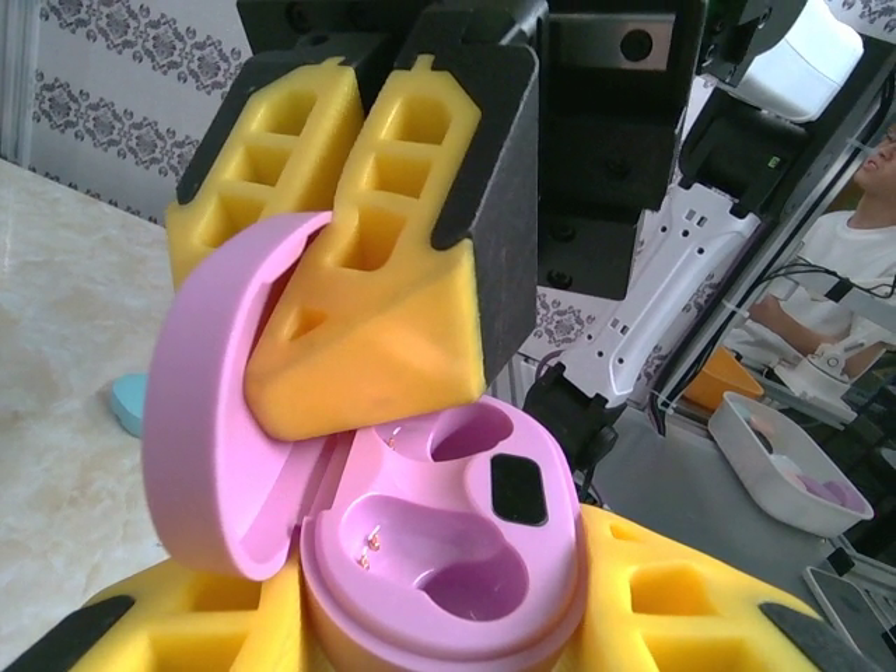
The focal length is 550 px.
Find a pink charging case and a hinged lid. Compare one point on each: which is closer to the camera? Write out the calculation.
Pink charging case: pixel (448, 562), depth: about 8.0 cm
Hinged lid: pixel (209, 420), depth: about 5.6 cm
Comparison: 5.6 < 8.0
Closer to the camera: hinged lid
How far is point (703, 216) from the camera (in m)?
0.432
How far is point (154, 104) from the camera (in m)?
0.735
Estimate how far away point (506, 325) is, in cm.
10.5
